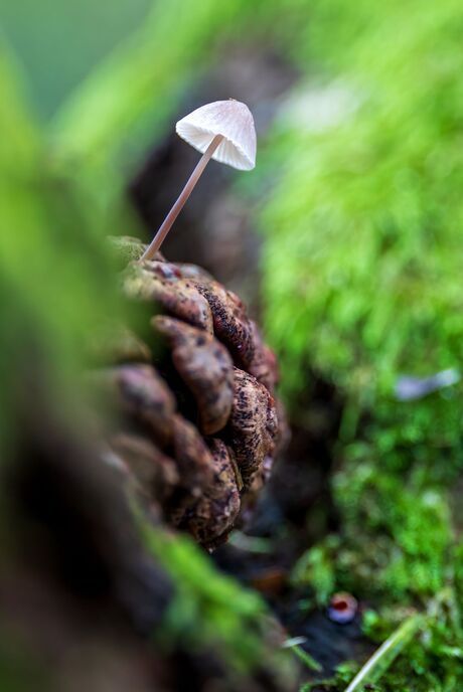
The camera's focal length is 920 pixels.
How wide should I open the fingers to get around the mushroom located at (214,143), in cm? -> For the mushroom located at (214,143), the width is 1.3 centimeters.
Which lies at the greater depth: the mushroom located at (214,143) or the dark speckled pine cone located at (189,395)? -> Of the pair the mushroom located at (214,143) and the dark speckled pine cone located at (189,395), the one farther out is the mushroom.
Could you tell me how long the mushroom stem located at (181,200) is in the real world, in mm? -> In the real world, the longest dimension of the mushroom stem located at (181,200) is about 22 millimeters.
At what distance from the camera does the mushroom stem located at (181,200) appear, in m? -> The mushroom stem located at (181,200) appears at a camera distance of 0.137 meters.
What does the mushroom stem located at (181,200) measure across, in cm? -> To grasp the mushroom stem located at (181,200), the gripper must open about 0.1 centimeters.
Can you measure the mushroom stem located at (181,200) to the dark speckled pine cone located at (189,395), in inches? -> The distance separating the mushroom stem located at (181,200) and the dark speckled pine cone located at (189,395) is roughly 1.3 inches.
